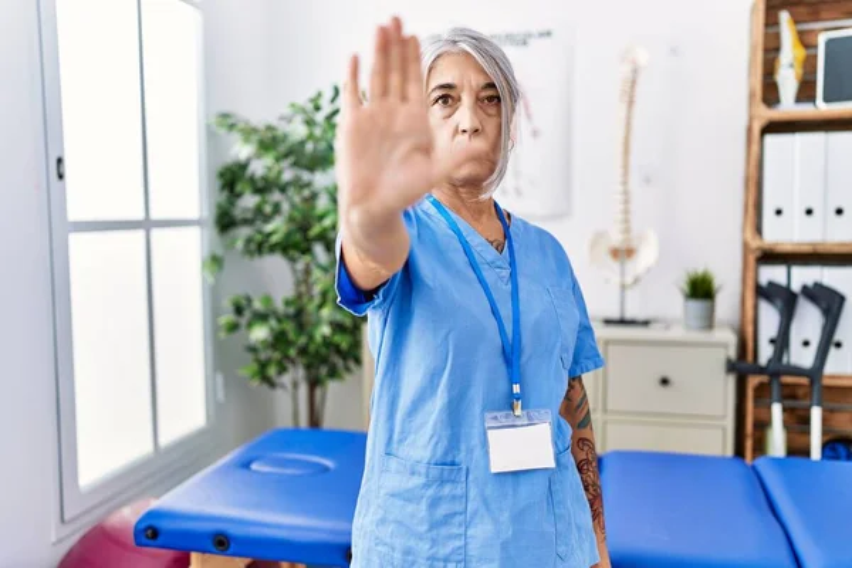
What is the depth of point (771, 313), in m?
2.539
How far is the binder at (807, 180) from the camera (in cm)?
245.3
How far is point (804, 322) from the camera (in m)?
2.494
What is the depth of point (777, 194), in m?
2.482
